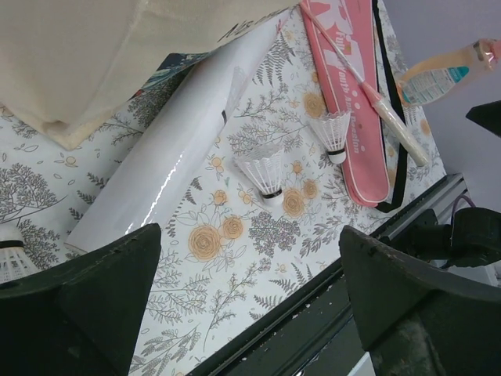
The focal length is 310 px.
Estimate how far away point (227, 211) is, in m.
0.372
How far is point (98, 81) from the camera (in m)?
0.187
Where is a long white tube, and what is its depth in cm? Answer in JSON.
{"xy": [143, 193], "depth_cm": 26.3}
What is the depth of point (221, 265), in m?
0.355
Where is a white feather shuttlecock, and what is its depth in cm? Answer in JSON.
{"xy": [16, 266], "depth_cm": 23.1}
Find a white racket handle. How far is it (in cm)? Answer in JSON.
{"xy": [383, 109], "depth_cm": 55.9}
